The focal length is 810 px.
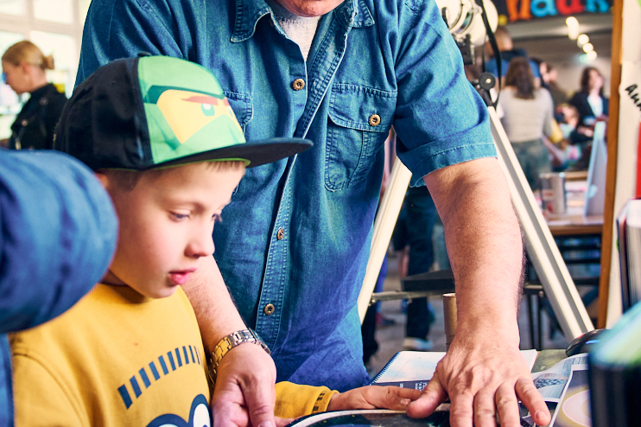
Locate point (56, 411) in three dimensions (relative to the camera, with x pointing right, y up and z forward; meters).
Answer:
(-0.23, -0.17, 0.75)

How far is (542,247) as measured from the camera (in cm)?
186

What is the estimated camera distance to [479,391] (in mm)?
889

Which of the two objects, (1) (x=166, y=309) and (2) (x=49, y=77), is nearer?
(1) (x=166, y=309)

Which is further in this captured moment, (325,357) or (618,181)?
(618,181)

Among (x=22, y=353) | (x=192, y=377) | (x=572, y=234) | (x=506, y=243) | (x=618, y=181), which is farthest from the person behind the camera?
(x=572, y=234)

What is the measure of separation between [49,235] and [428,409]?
1.88ft

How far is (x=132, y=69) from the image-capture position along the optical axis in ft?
2.64

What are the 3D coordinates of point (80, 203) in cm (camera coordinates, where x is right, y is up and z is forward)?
(-13, 1, 44)

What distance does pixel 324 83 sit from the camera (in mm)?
1270

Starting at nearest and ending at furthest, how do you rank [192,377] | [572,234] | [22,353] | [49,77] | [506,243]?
[22,353]
[192,377]
[506,243]
[572,234]
[49,77]

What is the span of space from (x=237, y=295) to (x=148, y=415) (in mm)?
414

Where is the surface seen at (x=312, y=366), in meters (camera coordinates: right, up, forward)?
(-0.01, -0.23, 1.28)

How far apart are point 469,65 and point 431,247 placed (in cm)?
209

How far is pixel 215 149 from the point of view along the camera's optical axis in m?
0.79

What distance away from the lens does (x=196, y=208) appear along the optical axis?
85 cm

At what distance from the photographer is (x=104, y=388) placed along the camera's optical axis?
0.82 metres

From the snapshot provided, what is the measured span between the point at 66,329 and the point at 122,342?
0.24 ft

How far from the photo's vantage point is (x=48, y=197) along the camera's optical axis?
421mm

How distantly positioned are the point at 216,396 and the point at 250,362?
0.18 feet

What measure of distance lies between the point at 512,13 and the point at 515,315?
12.3 m

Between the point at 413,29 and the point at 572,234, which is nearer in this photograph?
the point at 413,29

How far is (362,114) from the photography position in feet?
4.27
